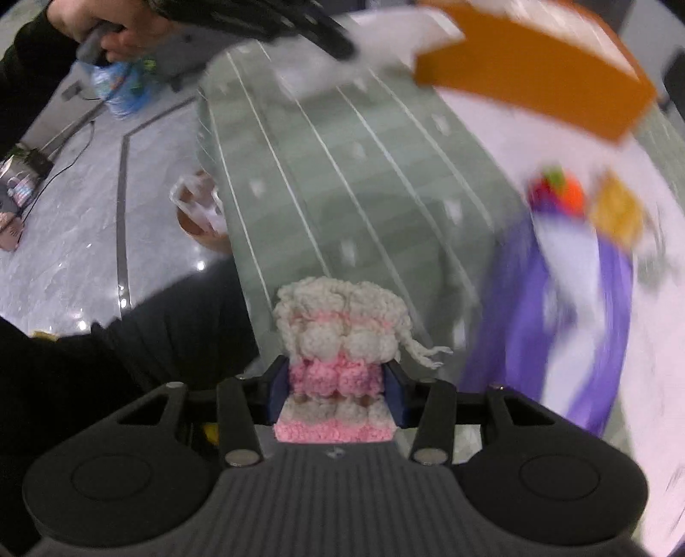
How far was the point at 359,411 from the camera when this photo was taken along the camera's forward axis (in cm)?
12.8

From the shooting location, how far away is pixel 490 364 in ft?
0.505

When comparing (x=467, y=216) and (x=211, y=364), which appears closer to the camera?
(x=467, y=216)

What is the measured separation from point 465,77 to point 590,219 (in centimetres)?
19.6

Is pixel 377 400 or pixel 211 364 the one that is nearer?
pixel 377 400

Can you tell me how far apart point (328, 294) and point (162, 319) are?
1.157ft

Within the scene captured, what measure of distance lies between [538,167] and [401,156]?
0.475 ft

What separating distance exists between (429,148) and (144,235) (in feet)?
4.058

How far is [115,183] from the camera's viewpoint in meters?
1.267

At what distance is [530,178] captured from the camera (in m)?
0.260

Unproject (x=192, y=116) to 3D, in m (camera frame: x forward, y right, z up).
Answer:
(1.346, -0.740, 0.867)

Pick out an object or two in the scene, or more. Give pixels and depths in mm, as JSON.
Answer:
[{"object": "pink-and-cream knitted toy", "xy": [338, 334], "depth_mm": 131}]

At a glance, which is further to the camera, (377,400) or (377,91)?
(377,91)

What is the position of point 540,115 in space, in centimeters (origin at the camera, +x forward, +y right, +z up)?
(28.6, 24.0, 20.5)

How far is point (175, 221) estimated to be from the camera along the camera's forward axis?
1141 millimetres

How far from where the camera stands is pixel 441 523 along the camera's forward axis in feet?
0.120

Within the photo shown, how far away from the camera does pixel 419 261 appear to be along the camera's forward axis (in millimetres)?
243

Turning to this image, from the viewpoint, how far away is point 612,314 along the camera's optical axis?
5.61 inches
